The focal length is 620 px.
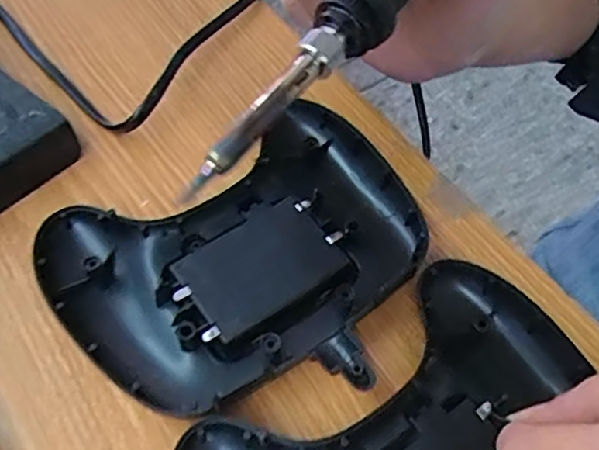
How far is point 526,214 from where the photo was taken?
118.6cm

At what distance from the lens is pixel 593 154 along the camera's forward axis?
126.7 cm

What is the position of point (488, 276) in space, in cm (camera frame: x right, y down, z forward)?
(6.2, 1.7, 20.3)

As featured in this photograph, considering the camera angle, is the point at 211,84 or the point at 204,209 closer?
the point at 204,209

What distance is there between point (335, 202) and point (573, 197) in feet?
3.660

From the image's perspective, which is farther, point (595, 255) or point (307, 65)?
point (595, 255)

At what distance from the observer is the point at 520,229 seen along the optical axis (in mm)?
1170

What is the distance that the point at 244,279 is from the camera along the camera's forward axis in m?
0.205

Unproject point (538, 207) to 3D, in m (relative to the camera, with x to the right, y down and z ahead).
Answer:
(0.466, -0.034, 1.199)

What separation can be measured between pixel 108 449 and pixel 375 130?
0.518ft

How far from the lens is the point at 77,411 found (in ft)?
0.627

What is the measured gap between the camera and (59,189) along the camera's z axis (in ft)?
0.789

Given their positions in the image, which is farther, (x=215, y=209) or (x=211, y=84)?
(x=211, y=84)

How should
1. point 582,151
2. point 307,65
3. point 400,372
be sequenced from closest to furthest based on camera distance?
point 307,65 → point 400,372 → point 582,151

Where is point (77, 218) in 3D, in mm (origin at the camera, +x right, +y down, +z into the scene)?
(-76, -2, 213)

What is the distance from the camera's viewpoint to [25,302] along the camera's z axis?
210 millimetres

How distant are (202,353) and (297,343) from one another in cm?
3.1

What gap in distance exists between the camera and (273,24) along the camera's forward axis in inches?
11.90

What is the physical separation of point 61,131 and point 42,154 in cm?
1.1

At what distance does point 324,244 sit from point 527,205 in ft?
3.541

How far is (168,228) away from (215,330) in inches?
1.64

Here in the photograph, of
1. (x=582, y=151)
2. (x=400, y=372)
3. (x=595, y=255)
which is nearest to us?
(x=400, y=372)

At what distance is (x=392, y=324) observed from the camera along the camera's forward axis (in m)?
0.213
